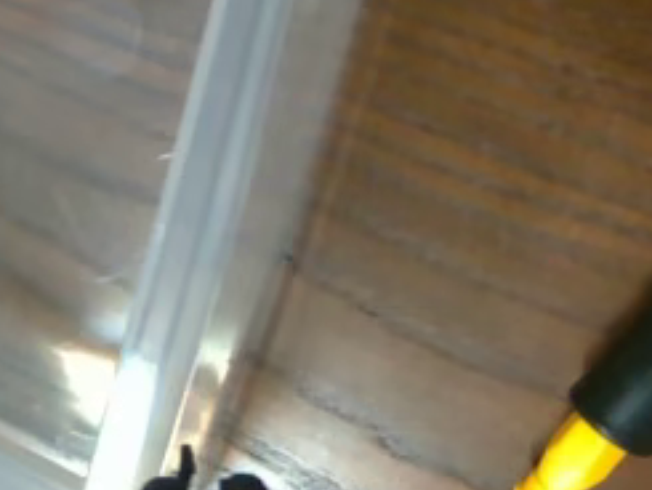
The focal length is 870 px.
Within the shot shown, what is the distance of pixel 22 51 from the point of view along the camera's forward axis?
195mm

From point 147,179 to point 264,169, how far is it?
2.9cm

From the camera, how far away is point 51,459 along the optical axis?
0.217 m

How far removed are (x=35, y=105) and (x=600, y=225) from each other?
0.413ft

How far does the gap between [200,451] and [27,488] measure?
0.052m

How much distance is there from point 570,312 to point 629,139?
35 millimetres

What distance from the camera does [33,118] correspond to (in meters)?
0.198

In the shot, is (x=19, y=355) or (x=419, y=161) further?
(x=19, y=355)

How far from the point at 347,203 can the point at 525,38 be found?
0.048 metres

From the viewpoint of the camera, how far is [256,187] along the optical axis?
7.34 inches

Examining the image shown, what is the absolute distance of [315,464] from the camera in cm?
19.9

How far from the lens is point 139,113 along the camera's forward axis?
0.192 m

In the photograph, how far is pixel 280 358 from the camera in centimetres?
19.6

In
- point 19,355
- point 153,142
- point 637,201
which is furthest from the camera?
point 19,355

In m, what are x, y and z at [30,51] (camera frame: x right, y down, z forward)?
(-0.070, -0.045, 0.195)

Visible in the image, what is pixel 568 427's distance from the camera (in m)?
0.174

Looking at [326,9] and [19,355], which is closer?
[326,9]

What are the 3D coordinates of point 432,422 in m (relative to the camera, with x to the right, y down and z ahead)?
(0.022, 0.038, 0.191)

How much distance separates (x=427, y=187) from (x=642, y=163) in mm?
40

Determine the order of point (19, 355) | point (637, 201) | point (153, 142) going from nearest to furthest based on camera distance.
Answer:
point (637, 201) < point (153, 142) < point (19, 355)

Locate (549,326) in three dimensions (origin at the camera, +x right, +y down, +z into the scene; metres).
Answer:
(0.044, 0.016, 0.181)

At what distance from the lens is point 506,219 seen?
0.585ft

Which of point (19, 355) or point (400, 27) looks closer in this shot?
point (400, 27)
